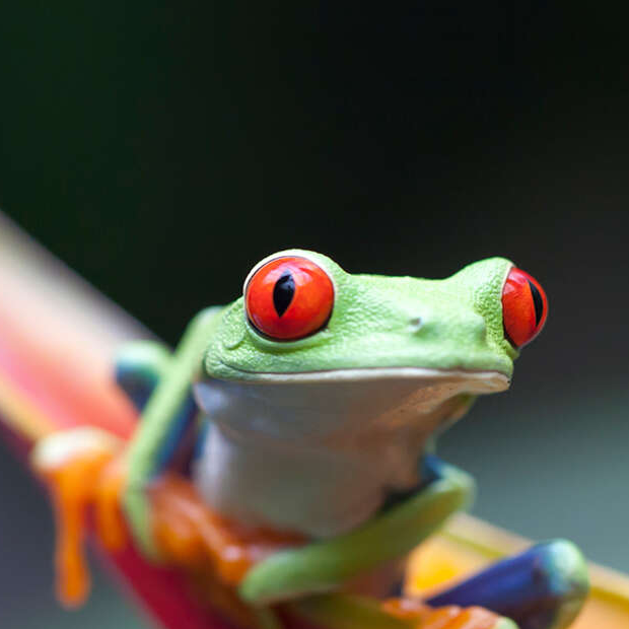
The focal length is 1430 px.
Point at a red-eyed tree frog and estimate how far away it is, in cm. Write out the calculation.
Location: (327, 437)
Edges: (49, 437), (578, 552)
Span in the image = √((578 − 49)² + (552 − 437)²) = 541 px
Actual span ≈ 3.1 cm
Distance = focal length × actual span / span in the image = 1430 × 3.1 / 541 = 8.2 cm
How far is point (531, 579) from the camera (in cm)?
8.3
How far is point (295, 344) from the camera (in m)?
0.073
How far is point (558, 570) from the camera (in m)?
0.081
